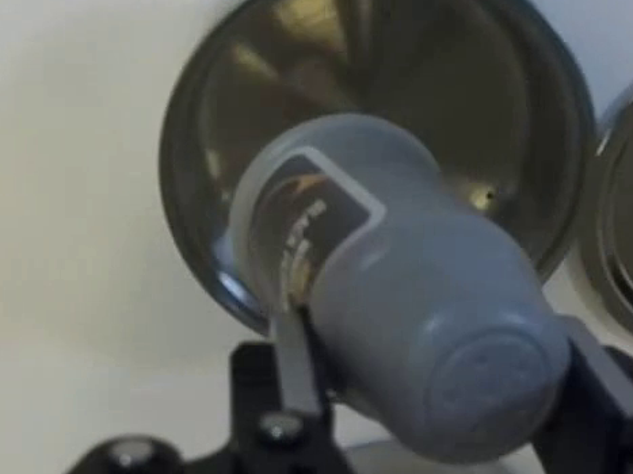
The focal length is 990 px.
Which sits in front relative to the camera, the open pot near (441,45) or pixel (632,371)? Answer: pixel (632,371)
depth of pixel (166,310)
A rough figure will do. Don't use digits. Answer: twenty-nine centimetres
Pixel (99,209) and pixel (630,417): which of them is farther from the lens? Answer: pixel (99,209)
